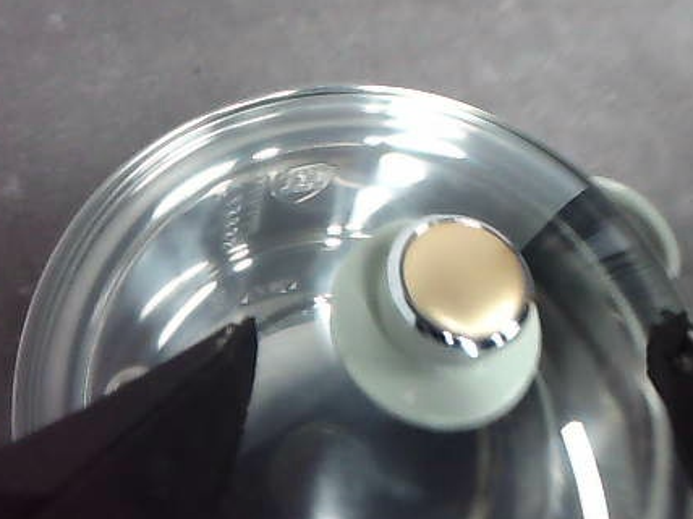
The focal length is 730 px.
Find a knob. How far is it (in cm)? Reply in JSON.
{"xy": [444, 316], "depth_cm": 21.0}
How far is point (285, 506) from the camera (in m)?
0.33
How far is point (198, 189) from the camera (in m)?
0.29
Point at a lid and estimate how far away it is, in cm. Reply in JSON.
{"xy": [332, 319], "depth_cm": 23.2}
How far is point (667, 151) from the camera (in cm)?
57.5
